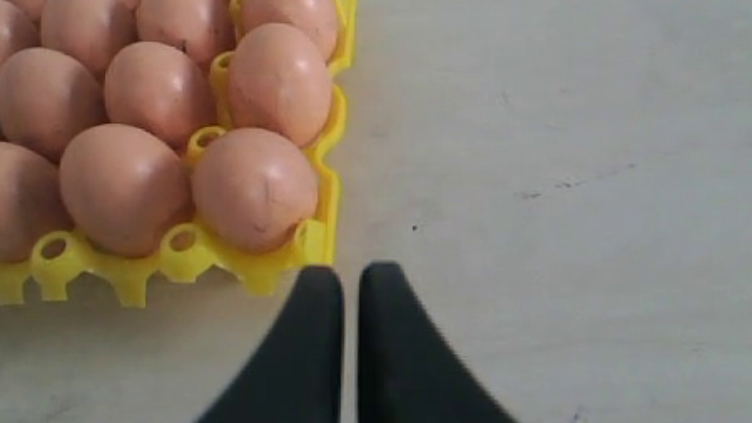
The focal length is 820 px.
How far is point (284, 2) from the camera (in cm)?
35.5
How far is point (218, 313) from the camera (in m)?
0.32
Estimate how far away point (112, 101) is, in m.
0.33
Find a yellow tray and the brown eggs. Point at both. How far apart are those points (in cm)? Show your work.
Yellow tray: at (268, 266), depth ≈ 29.1 cm
Brown eggs: at (256, 188), depth ≈ 28.2 cm
Gap in the image plane ≈ 2.9 cm
Depth gap = 29.1 - 28.2 = 0.9 cm
Straight-line distance = sqrt(gap in the image plane^2 + depth gap^2) = sqrt(2.9^2 + 0.9^2) = 3.0 cm
